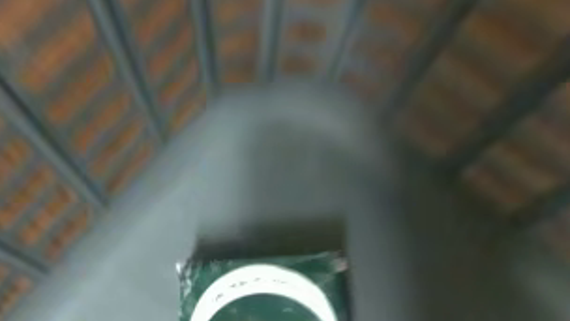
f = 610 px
Give me the depth of the point at [165, 259]. (in mm) Number only.
262
What's the distance from my viewpoint to the point at [509, 77]? (in mm) Number only.
199
How far into the scene is the point at [257, 40], counting from the camera? (in mm) Number only.
245
Tell me the distance from the viewpoint to the point at [269, 218]. (in mm) Number only.
270
Estimate how far the point at [509, 77] lies from the point at [495, 209] in the physical scene. (in mm) Number only.
79
Tell me how far into the scene the point at [495, 209] sits, measured from the camera. (in mm) Number only.
261
Camera distance of the point at [477, 295]? (in mm) Number only.
263
How far is the point at [390, 160] from me, looking through this camera? (in mm) Number only.
275
